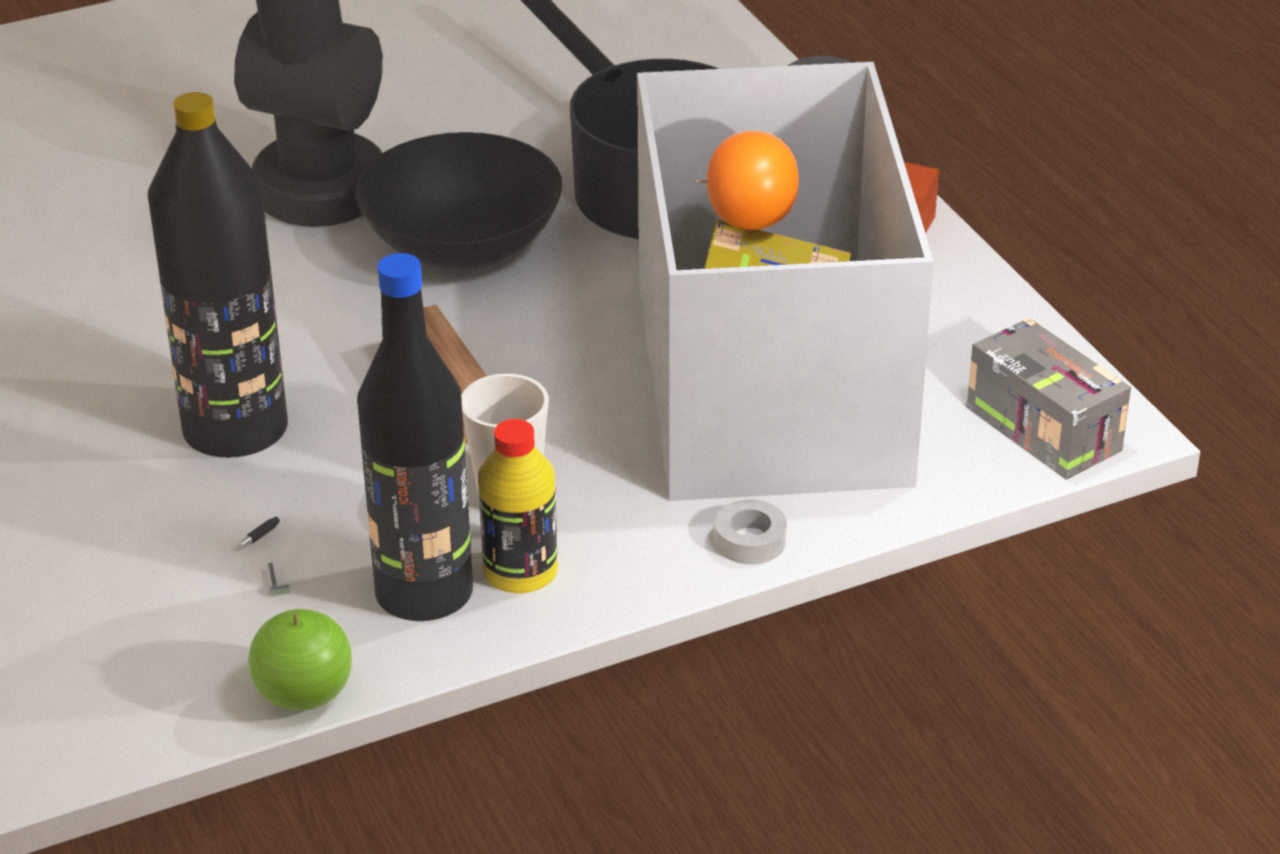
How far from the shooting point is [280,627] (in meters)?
1.861

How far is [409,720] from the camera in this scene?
6.261 feet

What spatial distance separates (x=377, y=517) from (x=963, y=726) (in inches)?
45.06

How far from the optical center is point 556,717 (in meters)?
2.899

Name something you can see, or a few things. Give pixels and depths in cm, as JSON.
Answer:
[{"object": "bottle", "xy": [517, 511], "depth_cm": 194.0}]

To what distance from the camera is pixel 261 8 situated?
2286mm

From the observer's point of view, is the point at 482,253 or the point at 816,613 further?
the point at 816,613

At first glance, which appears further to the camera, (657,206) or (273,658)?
(657,206)

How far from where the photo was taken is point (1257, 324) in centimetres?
348.2

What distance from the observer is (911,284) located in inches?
77.37

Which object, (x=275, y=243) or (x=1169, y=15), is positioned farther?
(x=1169, y=15)

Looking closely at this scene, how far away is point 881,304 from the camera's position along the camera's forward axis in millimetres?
1974

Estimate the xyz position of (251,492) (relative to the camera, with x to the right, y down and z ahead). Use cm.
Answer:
(-31.3, 5.3, 208.9)

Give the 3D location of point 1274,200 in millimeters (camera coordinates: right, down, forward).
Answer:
(912, -325, 3722)

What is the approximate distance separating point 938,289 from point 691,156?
0.261m

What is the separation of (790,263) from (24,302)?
2.262 ft

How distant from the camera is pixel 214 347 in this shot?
2.056 meters

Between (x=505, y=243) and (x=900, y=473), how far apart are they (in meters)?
0.431
